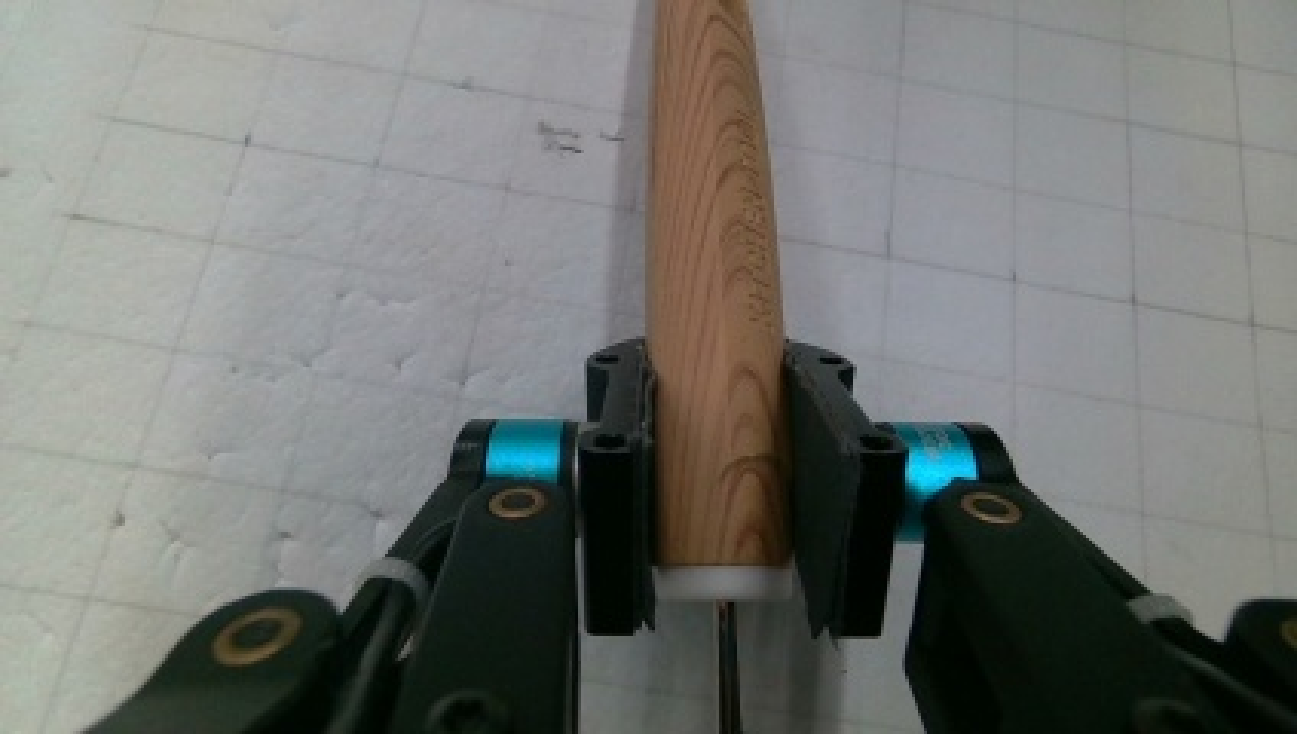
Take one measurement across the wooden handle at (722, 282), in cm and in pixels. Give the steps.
Real size ≈ 1.7 cm
Endpoints: (648, 285), (779, 280)
Size in the image = √((779 - 648)² + (285 - 280)²) = 131 px
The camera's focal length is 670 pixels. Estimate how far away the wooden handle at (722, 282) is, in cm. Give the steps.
Depth = focal length × real size / size in the image = 670 × 1.7 / 131 = 8.7 cm
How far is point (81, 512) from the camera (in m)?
0.103
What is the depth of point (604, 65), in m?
0.129
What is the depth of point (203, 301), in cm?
11.2
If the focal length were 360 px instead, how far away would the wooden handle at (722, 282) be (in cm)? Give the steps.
Depth = focal length × real size / size in the image = 360 × 1.7 / 131 = 4.7 cm
